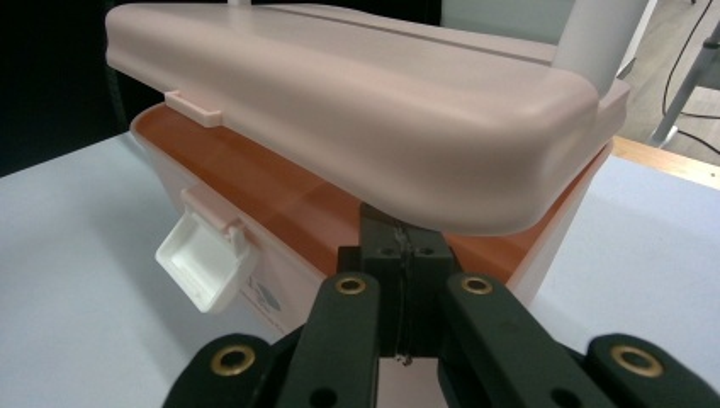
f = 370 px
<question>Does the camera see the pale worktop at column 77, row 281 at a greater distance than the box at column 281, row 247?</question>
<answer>yes</answer>
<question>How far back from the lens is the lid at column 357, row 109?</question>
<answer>3.1 inches</answer>
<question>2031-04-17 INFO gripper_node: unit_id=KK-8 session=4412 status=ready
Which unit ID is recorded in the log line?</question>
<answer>KK-8</answer>
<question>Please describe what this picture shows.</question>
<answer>A black robotic gripper is positioned at the front of a pale pink box with an orange interior, whose lid is partly open.</answer>
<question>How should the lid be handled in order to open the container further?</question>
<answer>Lift it gently by its front edge.</answer>
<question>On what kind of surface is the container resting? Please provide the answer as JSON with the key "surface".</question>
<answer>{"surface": "white tabletop"}</answer>
